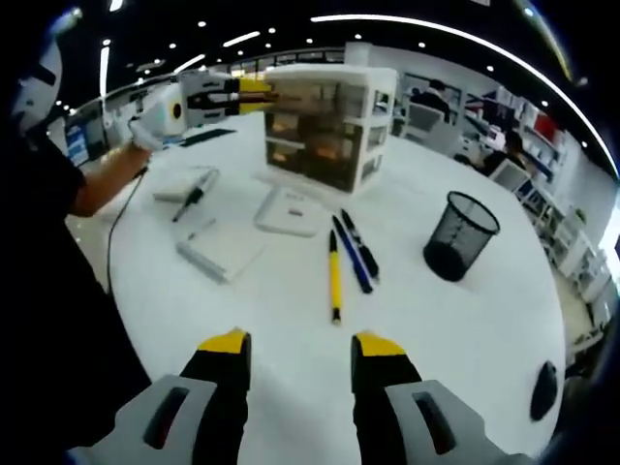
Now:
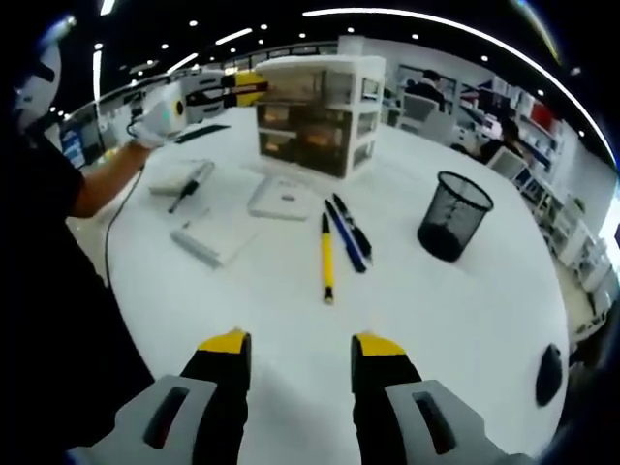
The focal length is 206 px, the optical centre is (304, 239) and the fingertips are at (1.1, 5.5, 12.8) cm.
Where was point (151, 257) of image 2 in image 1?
[155, 268]
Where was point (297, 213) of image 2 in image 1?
[305, 229]
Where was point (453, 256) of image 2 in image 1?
[458, 276]
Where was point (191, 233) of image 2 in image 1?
[196, 246]
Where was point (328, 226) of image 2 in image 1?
[336, 244]
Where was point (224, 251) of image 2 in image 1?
[230, 267]
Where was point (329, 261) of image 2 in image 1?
[337, 281]
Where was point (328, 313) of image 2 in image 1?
[334, 332]
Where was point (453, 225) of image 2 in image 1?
[459, 243]
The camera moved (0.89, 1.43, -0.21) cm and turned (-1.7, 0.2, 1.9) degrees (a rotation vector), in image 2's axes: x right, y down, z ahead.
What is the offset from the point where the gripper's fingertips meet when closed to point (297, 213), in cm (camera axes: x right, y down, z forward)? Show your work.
Match in image 1: (305, 229)
Lens distortion: small
Without the rotation = (305, 229) rotated by (1.7, -0.2, -1.9) degrees = (304, 223)
Shift in y = 223 - 213 = 10 px
Pixels from centre = 223 - 239 = -16 px
Depth = (focal length × move down - pixels from centre × move ahead) / shift = (206 × 1.43 - (-16) × (-0.21)) / 10 = (294.58 - 3.36) / 10 = 291.22 / 10 = 29.1 cm
Right of the camera = (x - centre x) × depth / focal length = (297 - 304) × 29.1 / 206 = -1.0 cm
Down from the camera = (y - centre y) × depth / focal length = (213 - 239) × 29.1 / 206 = -3.7 cm
From the fingertips = (right, down, depth) - fingertips = (-1.0, -3.7, 29.1) - (1.1, 5.5, 12.8) = (-2.1, -9.2, 16.3) cm
Between the fingers? no
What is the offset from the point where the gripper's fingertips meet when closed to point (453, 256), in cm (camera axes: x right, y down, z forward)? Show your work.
Match in image 1: (458, 276)
Lens distortion: too large to triangulate
Depth ≈ 22.7 cm
Right of the camera ≈ 20.5 cm
Down from the camera ≈ 2.2 cm
From the fingertips = (right, down, depth) - fingertips = (20.5, 2.2, 22.7) - (1.1, 5.5, 12.8) = (19.4, -3.3, 9.9) cm
Between the fingers? no
